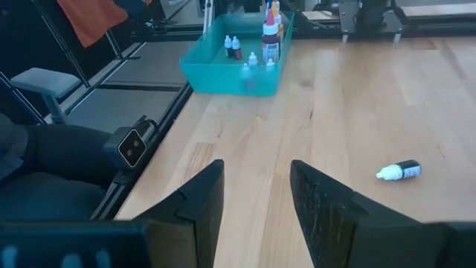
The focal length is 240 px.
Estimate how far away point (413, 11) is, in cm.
59.1
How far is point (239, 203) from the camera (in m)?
0.294
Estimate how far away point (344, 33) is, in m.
0.546
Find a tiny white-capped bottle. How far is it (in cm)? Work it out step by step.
Pixel: (405, 170)
Opposite edges: (376, 175), (420, 166)
Size in the image = √((420 - 376)² + (175 - 166)²) = 45 px
Actual size ≈ 5.1 cm
Depth = focal length × actual size / size in the image = 240 × 5.1 / 45 = 27.2 cm
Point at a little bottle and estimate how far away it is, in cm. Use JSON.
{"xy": [235, 43], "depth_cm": 53.7}
